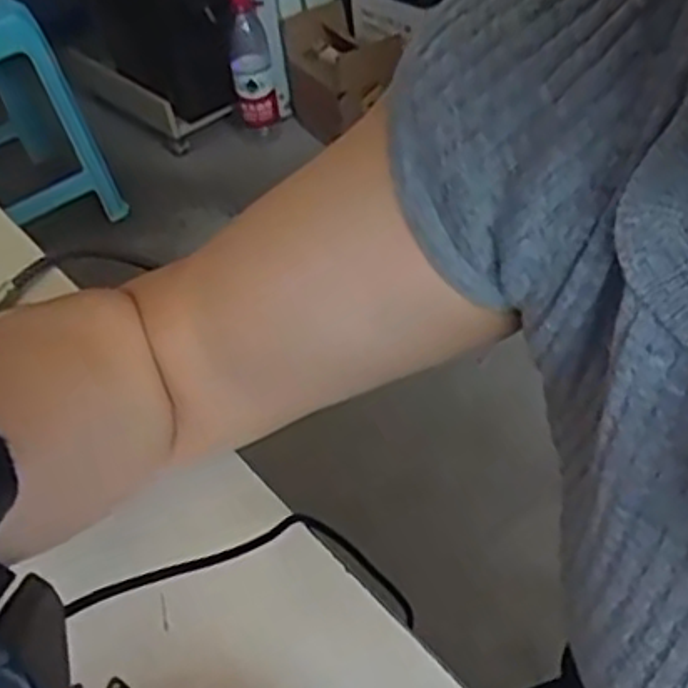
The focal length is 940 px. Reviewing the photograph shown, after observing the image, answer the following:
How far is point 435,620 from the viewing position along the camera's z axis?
1.227 meters

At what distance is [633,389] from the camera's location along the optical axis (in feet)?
0.780

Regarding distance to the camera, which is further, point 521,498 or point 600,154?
point 521,498

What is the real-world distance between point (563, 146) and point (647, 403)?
0.069 metres

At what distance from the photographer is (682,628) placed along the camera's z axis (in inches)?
9.99

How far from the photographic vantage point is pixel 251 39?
184.1cm

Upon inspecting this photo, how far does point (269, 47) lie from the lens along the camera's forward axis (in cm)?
185.3

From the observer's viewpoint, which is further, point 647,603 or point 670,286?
point 647,603

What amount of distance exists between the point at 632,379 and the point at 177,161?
1820mm

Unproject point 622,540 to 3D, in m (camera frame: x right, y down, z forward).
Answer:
(0.078, 0.055, 0.260)

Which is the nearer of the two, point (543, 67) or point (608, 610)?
point (543, 67)

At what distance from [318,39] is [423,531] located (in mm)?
1095

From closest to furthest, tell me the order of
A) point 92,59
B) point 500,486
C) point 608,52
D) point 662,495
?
point 608,52
point 662,495
point 500,486
point 92,59

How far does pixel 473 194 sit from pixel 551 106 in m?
0.033

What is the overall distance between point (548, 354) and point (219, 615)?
0.550 ft

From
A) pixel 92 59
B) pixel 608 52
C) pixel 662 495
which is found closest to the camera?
pixel 608 52

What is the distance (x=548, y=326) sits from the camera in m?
0.263

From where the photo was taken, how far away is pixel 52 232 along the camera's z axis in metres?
1.757

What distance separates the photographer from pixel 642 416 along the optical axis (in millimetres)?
240

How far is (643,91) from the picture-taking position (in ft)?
0.713

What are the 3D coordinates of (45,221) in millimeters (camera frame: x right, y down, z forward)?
(-555, -229, 1764)

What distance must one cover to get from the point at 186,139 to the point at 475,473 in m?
1.059

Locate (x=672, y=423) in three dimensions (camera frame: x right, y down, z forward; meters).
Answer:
(0.084, 0.020, 0.237)
